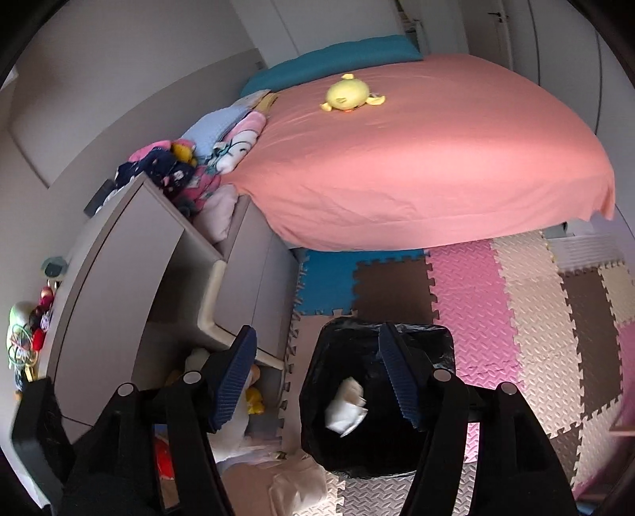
| the surface at column 355, row 86 camera range | 74.1 centimetres |
| camera-to-surface at column 141, row 106 distance | 72.7 centimetres |
| depth reading for the surface at column 308, row 213 | 78.9 centimetres |
| camera depth of the surface at column 445, row 330 | 49.6 centimetres |
| depth at the surface at column 314, row 368 | 58.1 centimetres |
| estimated 3D distance, the surface at column 141, row 106 to the surface at column 445, row 330 | 145.6 centimetres |
| foreground pick, the surface at column 470, row 298 vs the surface at column 145, row 257 | the surface at column 145, row 257 |
